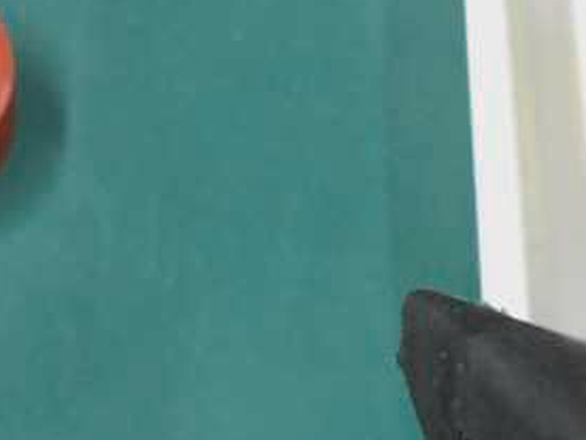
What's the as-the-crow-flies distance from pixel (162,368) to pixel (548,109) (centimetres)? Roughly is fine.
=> 13
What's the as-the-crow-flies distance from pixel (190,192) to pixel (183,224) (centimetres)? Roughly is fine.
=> 1
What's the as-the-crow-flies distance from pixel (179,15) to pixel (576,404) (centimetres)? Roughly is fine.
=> 29
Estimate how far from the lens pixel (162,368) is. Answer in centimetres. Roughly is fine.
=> 33
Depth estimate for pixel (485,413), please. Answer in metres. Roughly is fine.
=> 0.12
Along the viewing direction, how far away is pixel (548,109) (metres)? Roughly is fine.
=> 0.38
